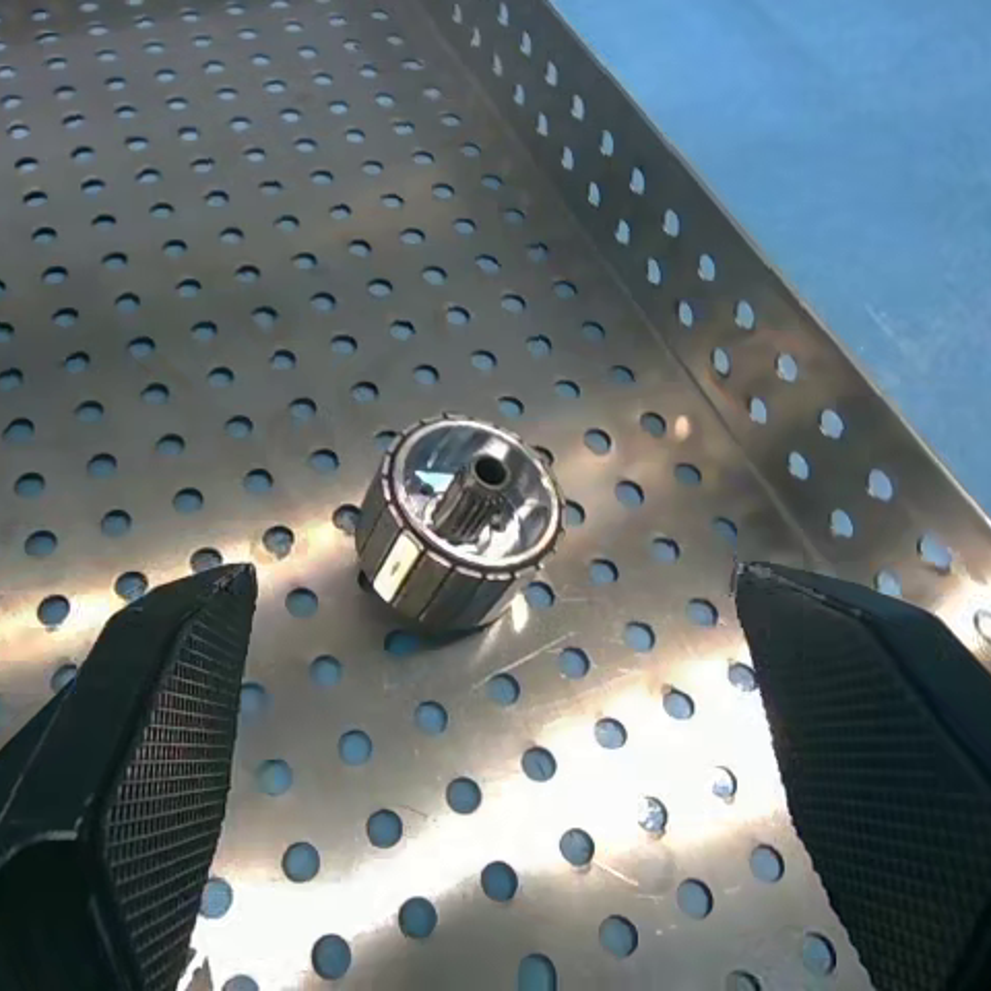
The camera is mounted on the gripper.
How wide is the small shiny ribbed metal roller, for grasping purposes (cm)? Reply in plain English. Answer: About 3.6 centimeters.
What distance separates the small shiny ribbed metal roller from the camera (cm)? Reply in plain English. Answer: Looks like 15.8 centimeters.
